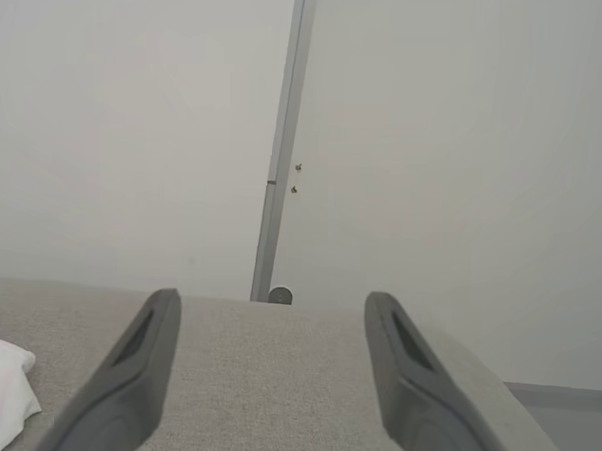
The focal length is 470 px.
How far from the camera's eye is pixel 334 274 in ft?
2.82

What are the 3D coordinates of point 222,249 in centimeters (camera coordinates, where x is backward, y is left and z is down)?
(-73.9, 12.5, 3.9)

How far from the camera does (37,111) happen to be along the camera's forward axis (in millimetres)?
622

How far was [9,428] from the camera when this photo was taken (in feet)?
0.93

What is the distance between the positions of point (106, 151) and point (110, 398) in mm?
644

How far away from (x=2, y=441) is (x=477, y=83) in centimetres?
74.4

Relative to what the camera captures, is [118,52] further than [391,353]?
Yes

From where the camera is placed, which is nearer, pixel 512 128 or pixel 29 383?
pixel 29 383

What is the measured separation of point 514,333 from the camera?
37.36 inches

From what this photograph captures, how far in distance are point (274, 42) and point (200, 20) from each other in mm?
102

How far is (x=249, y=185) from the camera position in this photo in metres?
0.71

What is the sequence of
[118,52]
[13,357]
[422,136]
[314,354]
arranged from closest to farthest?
[13,357] < [314,354] < [118,52] < [422,136]

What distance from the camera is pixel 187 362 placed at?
39.6 centimetres

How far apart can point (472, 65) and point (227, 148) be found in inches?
15.46

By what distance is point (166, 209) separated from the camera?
70.2 centimetres

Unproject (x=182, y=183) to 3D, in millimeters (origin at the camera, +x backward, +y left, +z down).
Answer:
(-691, 177, -62)

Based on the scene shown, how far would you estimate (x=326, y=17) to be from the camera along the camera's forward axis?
68.3 cm

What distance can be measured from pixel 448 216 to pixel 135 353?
800 mm

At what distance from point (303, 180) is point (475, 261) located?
0.35 m

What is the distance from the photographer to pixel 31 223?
67.5 centimetres

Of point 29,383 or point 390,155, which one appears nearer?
point 29,383

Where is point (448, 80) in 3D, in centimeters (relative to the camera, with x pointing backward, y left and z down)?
(-74.0, -22.5, -22.3)

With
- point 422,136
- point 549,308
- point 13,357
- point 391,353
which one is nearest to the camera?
point 391,353
